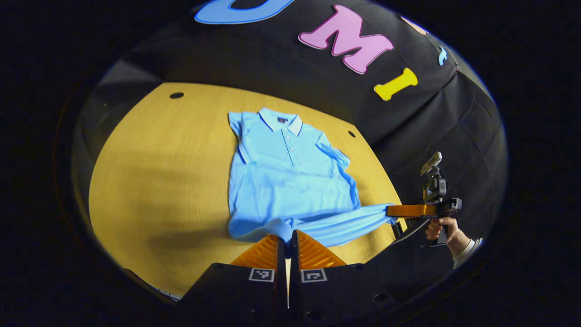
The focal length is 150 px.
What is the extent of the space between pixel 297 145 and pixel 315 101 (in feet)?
1.111

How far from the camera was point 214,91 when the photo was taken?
0.427 metres

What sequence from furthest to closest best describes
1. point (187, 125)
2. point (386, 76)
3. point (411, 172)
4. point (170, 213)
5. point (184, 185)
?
point (411, 172)
point (386, 76)
point (187, 125)
point (184, 185)
point (170, 213)

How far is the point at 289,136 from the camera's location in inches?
17.65

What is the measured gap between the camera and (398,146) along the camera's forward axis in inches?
29.26

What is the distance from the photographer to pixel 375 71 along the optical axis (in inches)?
16.36

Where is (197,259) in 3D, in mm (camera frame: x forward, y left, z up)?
(145, 146, -165)

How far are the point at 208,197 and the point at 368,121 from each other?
3.048 feet

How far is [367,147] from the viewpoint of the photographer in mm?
740

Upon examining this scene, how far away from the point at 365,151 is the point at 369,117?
27.1cm

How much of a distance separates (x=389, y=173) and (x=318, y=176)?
0.737 meters

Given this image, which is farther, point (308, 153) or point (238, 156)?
point (308, 153)

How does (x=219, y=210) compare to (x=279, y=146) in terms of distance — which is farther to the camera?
(x=279, y=146)

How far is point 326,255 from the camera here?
0.087 m

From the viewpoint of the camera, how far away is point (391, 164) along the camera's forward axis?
31.53 inches

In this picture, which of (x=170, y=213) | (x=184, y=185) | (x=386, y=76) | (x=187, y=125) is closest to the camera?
(x=170, y=213)

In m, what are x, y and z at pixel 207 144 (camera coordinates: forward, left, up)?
(0.295, 0.193, 0.058)

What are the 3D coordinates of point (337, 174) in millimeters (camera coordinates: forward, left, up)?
(429, -147, -26)

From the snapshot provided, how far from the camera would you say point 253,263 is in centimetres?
7.7

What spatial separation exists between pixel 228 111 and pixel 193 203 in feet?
1.110

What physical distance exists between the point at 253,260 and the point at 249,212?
0.549ft

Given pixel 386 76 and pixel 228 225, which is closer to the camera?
pixel 228 225

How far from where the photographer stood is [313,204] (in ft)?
1.034
